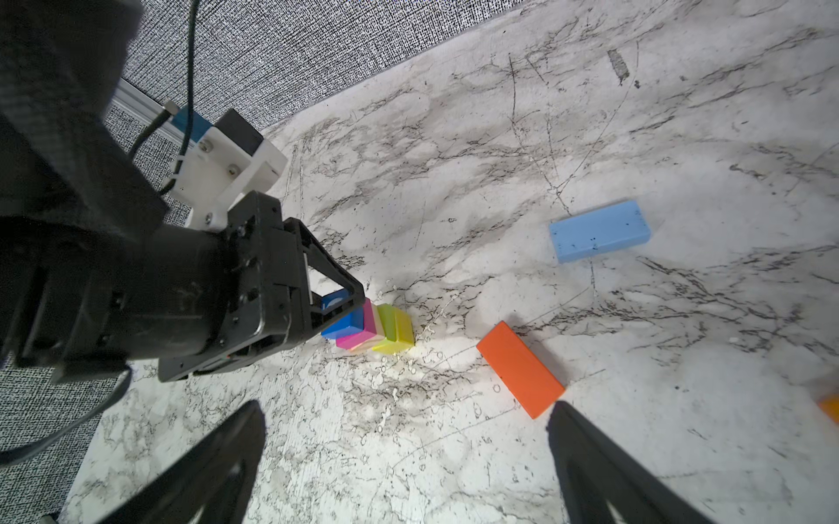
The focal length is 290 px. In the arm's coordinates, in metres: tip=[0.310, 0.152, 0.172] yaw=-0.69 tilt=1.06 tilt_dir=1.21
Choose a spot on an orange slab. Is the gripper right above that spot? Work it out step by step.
Orange slab: pixel (534, 386)
Going straight down, the gripper lands at: (510, 421)
Error right in the image ≈ 0.023 m
Error up in the image ≈ 0.021 m
Image right, in the arm's axes = (cos(yaw), sin(yaw)) = (cos(-0.69), sin(-0.69)) = (0.771, -0.637)
Image up, in the arm's axes = (-sin(yaw), cos(yaw)) = (0.637, 0.771)
Move = error right · image right + error up · image up = 0.023 · (0.771, -0.637) + 0.021 · (0.637, 0.771) = (0.031, 0.002) m
Target = tip + move = (0.310, 0.152) + (0.031, 0.002) = (0.341, 0.154) m
Distance to move = √(0.031² + 0.002²) = 0.031 m
Lined up (within 0.02 m)? 0.031 ≥ 0.02, so no
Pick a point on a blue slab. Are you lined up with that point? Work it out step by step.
Blue slab: pixel (610, 228)
Going straight down, the gripper lands at: (510, 421)
Error right in the image ≈ 0.096 m
Error up in the image ≈ 0.117 m
Image right, in the arm's axes = (cos(yaw), sin(yaw)) = (cos(-0.69), sin(-0.69)) = (0.771, -0.637)
Image up, in the arm's axes = (-sin(yaw), cos(yaw)) = (0.637, 0.771)
Move = error right · image right + error up · image up = 0.096 · (0.771, -0.637) + 0.117 · (0.637, 0.771) = (0.149, 0.029) m
Target = tip + move = (0.310, 0.152) + (0.149, 0.029) = (0.459, 0.181) m
Distance to move = √(0.149² + 0.029²) = 0.152 m
Lined up (within 0.02 m)? 0.152 ≥ 0.02, so no
